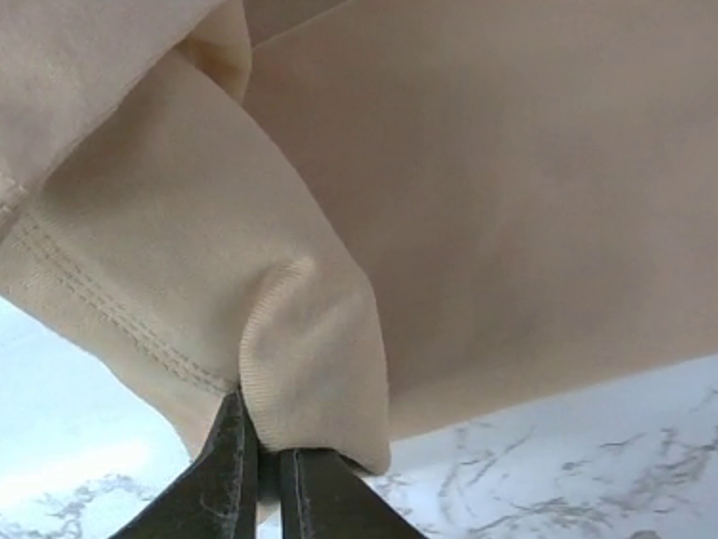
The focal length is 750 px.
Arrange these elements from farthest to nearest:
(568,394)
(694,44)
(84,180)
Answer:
(568,394) > (694,44) > (84,180)

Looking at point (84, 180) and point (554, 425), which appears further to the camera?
point (554, 425)

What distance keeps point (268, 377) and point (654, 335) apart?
111 millimetres

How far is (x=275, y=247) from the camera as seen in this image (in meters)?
0.12

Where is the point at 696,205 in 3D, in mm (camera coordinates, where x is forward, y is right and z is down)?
(183, 78, -15)

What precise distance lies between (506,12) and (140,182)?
11.1 cm

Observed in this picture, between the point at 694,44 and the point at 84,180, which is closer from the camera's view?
the point at 84,180

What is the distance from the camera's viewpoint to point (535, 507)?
20.6 centimetres

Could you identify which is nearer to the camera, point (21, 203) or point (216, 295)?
point (21, 203)

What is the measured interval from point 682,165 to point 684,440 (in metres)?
0.07

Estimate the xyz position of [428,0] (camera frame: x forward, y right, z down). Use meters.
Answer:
(0.195, 0.017, -0.068)

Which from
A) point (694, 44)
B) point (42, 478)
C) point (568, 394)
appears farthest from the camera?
point (42, 478)

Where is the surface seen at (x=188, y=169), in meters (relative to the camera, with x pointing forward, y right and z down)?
(0.121, -0.028, -0.016)

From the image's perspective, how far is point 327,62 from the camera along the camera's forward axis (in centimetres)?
20.5

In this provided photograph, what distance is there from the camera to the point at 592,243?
0.19 metres

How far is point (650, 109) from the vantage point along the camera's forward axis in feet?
0.60

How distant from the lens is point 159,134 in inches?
4.74

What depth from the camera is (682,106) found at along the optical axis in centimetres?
18.0

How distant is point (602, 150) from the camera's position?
0.615ft

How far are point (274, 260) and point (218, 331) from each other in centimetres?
1.7

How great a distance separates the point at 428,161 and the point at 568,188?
0.04 metres

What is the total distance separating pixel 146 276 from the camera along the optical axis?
124mm
